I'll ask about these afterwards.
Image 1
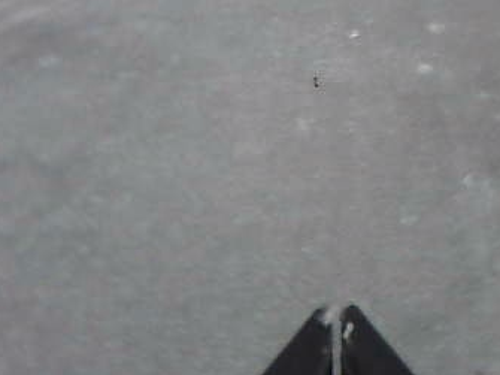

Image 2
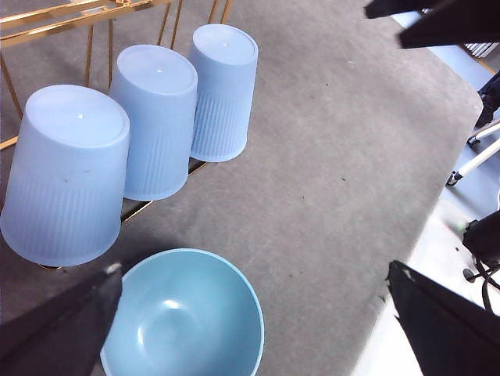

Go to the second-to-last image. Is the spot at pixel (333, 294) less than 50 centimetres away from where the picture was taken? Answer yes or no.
yes
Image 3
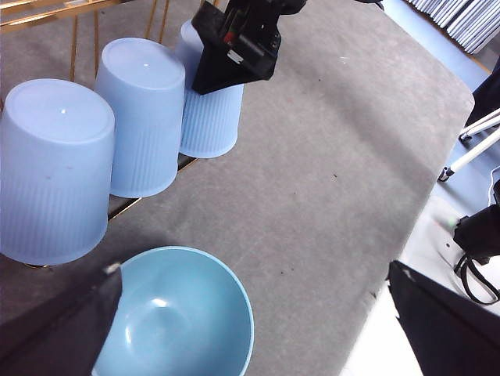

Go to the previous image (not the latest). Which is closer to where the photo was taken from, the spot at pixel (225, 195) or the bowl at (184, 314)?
the bowl at (184, 314)
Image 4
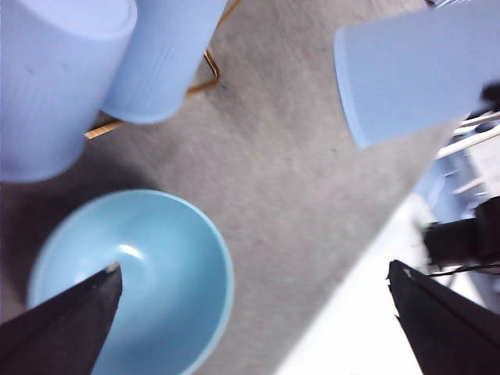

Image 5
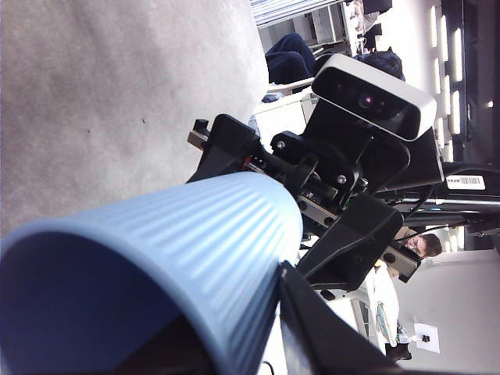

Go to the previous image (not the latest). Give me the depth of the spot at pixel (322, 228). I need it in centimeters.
40.6 centimetres
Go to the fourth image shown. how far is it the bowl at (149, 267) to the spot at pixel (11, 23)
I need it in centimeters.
18.1 centimetres
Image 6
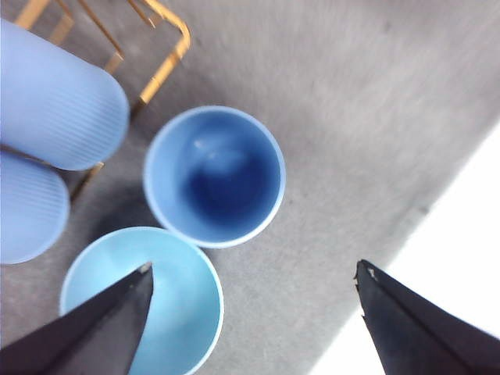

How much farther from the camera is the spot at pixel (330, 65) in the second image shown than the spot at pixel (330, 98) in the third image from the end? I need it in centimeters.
14.8 centimetres
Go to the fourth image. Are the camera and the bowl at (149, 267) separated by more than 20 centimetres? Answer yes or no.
yes
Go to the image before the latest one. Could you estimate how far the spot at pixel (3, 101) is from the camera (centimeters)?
24.4 centimetres
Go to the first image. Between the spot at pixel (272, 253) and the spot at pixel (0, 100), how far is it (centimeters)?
28.1 centimetres
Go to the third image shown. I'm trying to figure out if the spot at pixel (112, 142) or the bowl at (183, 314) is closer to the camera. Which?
the spot at pixel (112, 142)
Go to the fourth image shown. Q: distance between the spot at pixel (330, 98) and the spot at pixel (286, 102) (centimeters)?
8.8 centimetres
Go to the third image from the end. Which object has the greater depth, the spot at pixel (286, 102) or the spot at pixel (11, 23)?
the spot at pixel (286, 102)
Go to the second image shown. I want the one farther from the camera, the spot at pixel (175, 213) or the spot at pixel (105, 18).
the spot at pixel (175, 213)
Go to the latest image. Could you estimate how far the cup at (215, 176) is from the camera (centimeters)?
31.9 centimetres
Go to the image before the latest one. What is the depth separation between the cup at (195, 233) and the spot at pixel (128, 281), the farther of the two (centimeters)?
3.3 centimetres
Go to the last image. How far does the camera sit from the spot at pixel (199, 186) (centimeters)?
31.2 centimetres
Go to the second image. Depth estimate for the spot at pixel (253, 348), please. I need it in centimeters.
27.9 centimetres
